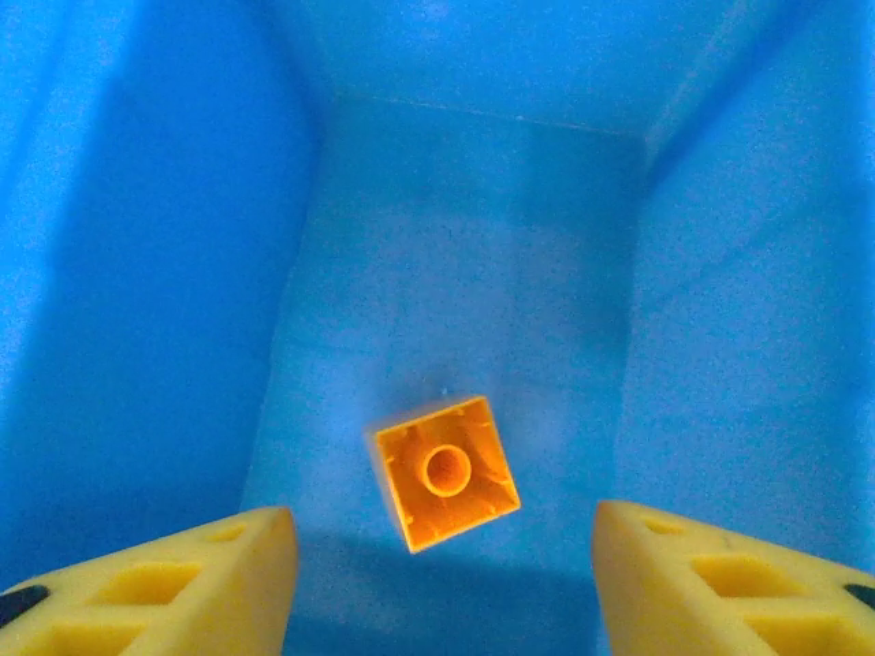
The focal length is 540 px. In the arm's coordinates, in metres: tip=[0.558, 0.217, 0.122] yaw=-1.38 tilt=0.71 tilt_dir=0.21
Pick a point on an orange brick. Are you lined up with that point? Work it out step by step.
Orange brick: at (447, 472)
Going straight down, the gripper lands at: (448, 509)
Error right in the image ~ 0.001 m
Error up in the image ~ 0.010 m
Image right, in the arm's axes = (cos(yaw), sin(yaw)) = (cos(-1.38), sin(-1.38)) = (0.190, -0.982)
Image up, in the arm's axes = (-sin(yaw), cos(yaw)) = (0.982, 0.190)
Move = error right * image right + error up * image up = 0.001 * (0.190, -0.982) + 0.010 * (0.982, 0.190) = (0.010, 0.001) m
Target = tip + move = (0.558, 0.217) + (0.010, 0.001) = (0.568, 0.218) m
Distance to move = sqrt(0.010**2 + 0.001**2) = 0.010 m
Lined up (within 0.02 m)? 0.010 < 0.02, so yes
